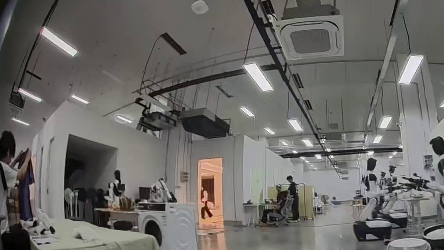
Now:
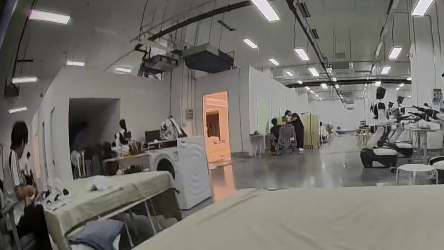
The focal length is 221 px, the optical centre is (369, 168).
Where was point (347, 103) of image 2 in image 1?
[341, 173]
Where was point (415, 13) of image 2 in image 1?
[401, 81]
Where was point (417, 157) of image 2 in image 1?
[412, 227]
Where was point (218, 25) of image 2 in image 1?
[215, 91]
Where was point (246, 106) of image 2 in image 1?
[240, 175]
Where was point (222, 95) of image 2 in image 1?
[217, 161]
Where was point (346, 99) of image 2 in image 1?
[340, 169]
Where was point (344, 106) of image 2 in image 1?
[339, 176]
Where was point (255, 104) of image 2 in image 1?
[249, 173]
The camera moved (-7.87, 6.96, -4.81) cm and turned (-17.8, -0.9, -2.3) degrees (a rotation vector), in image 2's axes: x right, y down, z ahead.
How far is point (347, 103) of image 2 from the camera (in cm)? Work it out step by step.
Same point in image 1: (341, 173)
Lens distortion: small
With the camera's turn undone = (341, 173) rotated by (17.8, 0.9, 2.3) degrees = (345, 101)
Shift in x = 345 - 347 = -2 px, too small to triangulate
Estimated depth ~ 816.3 cm
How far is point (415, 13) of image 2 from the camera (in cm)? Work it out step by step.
Same point in image 1: (401, 81)
Lens distortion: too large to triangulate
Estimated depth ~ 421.8 cm
